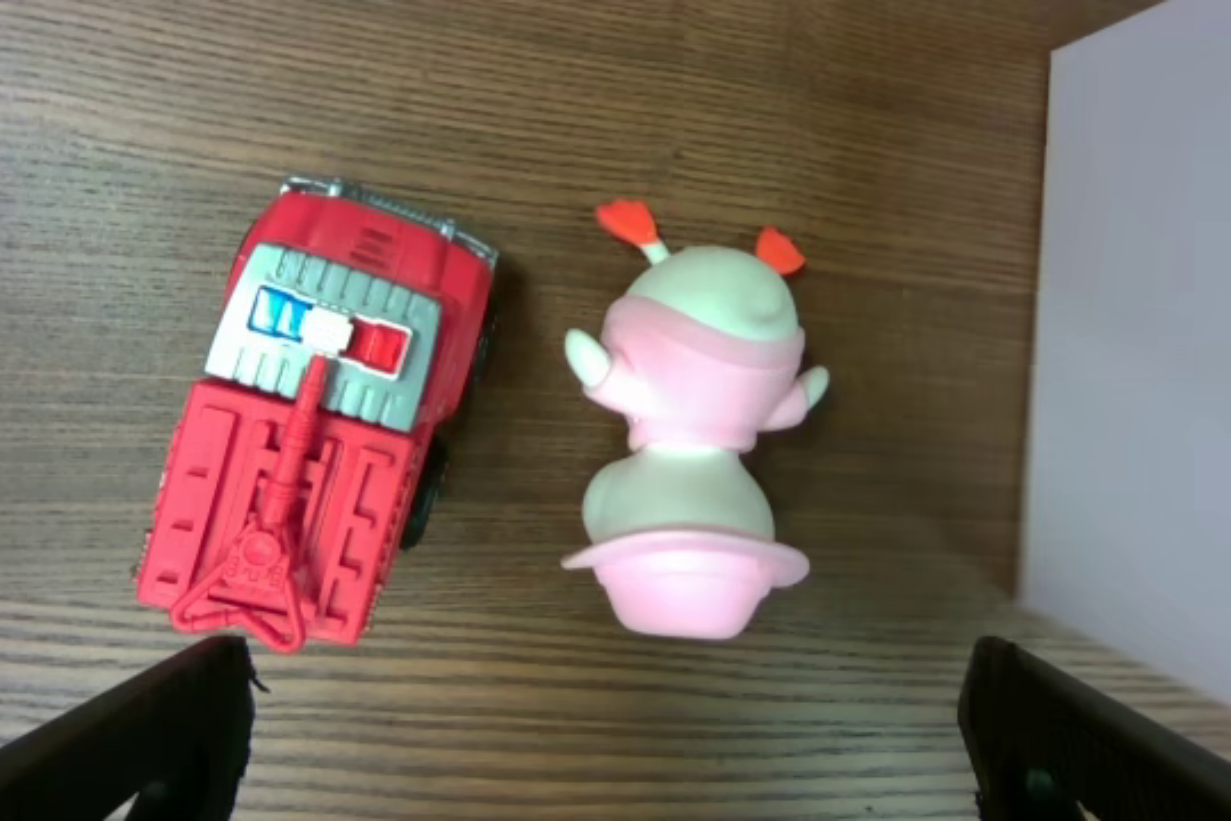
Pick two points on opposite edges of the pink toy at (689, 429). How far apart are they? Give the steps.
Real size ~ 10.0 cm
Edges: (667, 635), (709, 247)
Size in the image = sqrt((709 - 667)**2 + (635 - 247)**2) = 390 px
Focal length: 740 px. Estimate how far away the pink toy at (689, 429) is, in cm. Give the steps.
Depth = focal length * real size / size in the image = 740 * 10.0 / 390 = 19.0 cm
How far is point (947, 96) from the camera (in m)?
0.24
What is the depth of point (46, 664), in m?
0.20
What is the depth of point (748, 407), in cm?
19.3
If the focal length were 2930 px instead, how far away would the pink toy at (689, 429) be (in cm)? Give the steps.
Depth = focal length * real size / size in the image = 2930 * 10.0 / 390 = 75.1 cm
